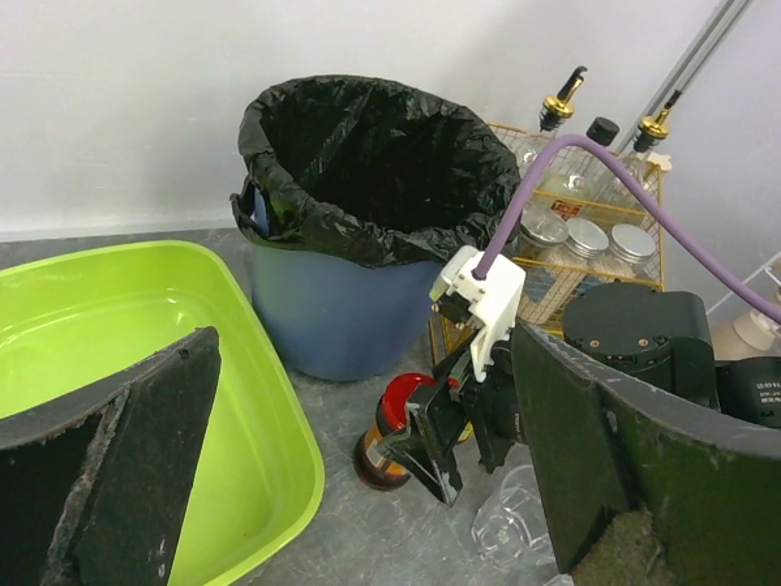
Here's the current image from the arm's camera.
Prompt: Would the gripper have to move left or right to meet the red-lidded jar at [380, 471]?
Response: Right

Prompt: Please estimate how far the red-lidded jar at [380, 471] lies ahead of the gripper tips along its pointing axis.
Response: 4 inches

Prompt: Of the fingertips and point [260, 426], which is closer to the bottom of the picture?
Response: Point [260, 426]

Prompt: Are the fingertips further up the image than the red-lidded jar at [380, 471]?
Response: Yes

